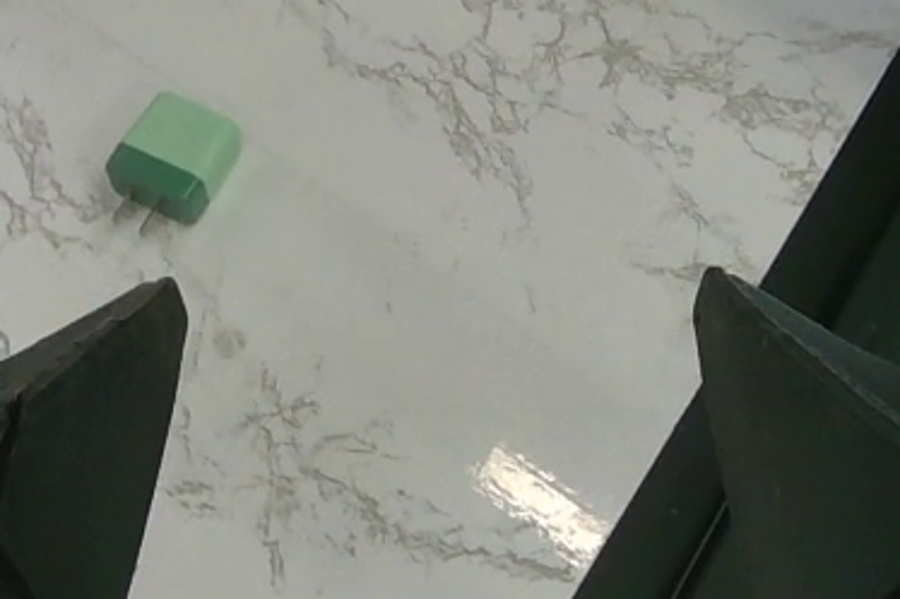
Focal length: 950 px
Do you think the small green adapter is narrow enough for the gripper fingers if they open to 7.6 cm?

yes

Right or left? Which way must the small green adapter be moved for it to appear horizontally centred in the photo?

right

